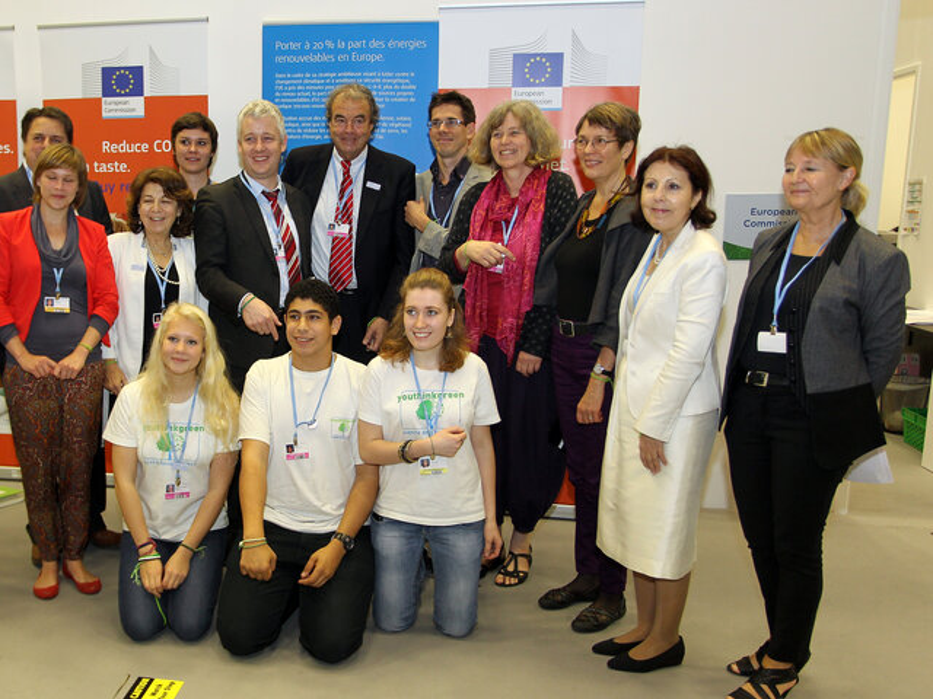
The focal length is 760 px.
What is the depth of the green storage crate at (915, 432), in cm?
569.7
